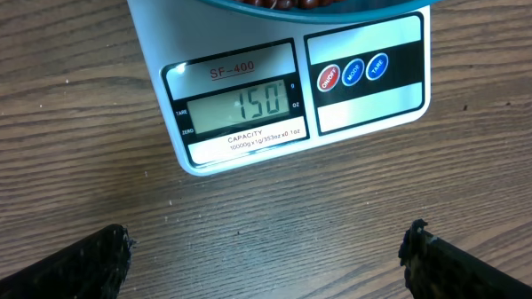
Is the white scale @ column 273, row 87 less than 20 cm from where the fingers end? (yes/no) Yes
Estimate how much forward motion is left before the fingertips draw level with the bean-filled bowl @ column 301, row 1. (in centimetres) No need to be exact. 6
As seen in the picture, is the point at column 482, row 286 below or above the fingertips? Below
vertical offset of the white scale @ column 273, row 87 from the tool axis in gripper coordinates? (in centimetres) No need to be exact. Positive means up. 3
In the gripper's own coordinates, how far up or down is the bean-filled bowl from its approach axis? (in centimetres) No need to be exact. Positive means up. 7
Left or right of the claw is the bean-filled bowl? right
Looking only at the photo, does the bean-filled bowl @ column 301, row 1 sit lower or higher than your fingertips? Higher
